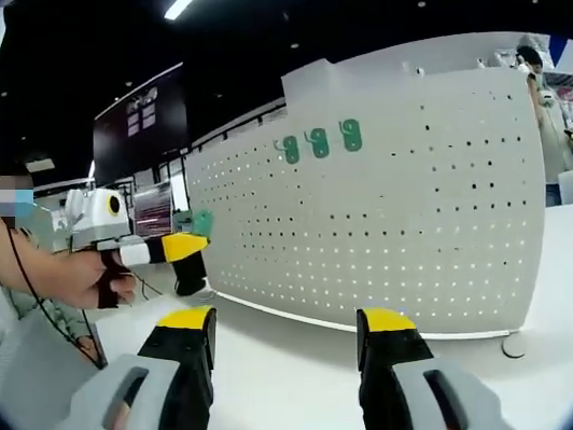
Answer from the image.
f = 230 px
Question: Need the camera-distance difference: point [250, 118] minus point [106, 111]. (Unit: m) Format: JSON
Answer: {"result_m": 3.240}

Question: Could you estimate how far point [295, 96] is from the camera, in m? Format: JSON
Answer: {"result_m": 2.847}

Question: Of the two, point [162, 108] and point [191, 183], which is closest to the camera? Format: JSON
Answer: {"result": "point [191, 183]"}

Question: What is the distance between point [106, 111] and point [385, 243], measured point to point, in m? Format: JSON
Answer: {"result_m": 1.163}

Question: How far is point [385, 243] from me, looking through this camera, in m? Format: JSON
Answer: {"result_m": 0.294}

